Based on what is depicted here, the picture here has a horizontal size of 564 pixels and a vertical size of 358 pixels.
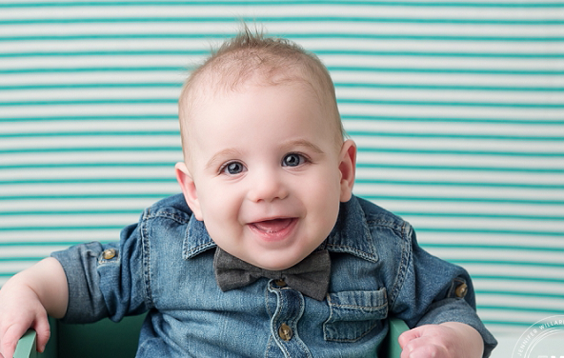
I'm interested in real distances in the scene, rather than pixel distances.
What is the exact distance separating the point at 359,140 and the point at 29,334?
1085 mm

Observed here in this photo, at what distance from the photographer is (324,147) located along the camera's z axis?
0.77 meters

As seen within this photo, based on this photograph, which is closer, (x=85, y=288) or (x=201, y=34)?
(x=85, y=288)

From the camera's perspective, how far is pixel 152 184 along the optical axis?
1.69 metres

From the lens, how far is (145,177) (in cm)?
169

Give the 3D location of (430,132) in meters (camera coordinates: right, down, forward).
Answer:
(0.34, -0.11, 1.71)

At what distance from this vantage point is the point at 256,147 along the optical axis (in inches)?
29.3

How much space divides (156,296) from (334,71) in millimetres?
932

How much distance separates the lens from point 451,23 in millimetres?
1682

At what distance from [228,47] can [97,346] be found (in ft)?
1.38

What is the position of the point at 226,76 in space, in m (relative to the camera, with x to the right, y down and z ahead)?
(-0.06, -0.11, 0.77)

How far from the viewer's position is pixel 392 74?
1.69m

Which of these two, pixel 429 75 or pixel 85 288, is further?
pixel 429 75

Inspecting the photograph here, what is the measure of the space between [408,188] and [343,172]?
0.91 meters

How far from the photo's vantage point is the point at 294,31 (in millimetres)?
1645

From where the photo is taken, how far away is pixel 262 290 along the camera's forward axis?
82 centimetres

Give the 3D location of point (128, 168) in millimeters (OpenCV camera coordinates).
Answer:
(-355, -25, 1681)

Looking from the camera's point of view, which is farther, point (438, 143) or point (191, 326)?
point (438, 143)

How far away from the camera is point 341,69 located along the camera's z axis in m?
1.68

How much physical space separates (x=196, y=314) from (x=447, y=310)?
0.29m

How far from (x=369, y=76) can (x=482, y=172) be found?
35 centimetres
